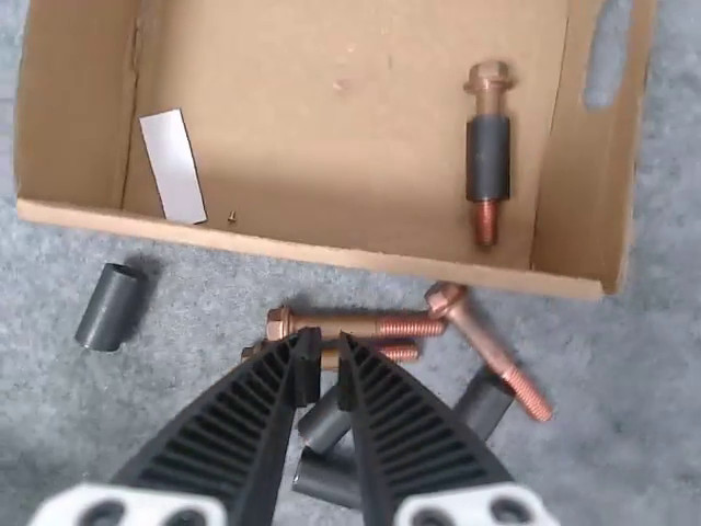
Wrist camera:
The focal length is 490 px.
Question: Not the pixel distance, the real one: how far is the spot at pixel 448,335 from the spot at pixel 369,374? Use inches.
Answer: 4 in

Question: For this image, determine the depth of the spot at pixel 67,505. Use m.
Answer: 0.07 m

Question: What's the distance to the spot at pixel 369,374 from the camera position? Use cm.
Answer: 12 cm

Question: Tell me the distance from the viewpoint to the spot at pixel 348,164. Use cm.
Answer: 22 cm

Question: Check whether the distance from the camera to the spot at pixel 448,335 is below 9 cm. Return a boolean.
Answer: False

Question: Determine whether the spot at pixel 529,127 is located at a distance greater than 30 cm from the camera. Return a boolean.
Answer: False

